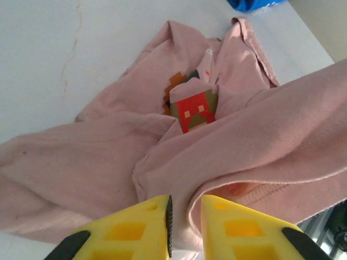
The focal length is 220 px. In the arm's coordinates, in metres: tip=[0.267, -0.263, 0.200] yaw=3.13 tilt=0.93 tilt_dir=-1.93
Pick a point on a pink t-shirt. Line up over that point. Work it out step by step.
Pink t-shirt: pixel (86, 152)
Spot straight below the gripper: (120, 214)
Error right in the picture ~ -0.044 m
Error up in the picture ~ 0.055 m
Picture right, in the arm's axes = (cos(yaw), sin(yaw)) = (cos(3.13), sin(3.13)) = (-1.000, 0.012)
Picture up, in the arm's axes = (-sin(yaw), cos(yaw)) = (-0.012, -1.000)
Move = error right * picture right + error up * picture up = -0.044 * (-1.000, 0.012) + 0.055 * (-0.012, -1.000) = (0.043, -0.056) m
Target = tip + move = (0.267, -0.263) + (0.043, -0.056) = (0.310, -0.319) m
Length of the move = sqrt(0.043**2 + (-0.056)**2) = 0.071 m
Lined up before moving (within 0.02 m)? 0.071 >= 0.02, so no
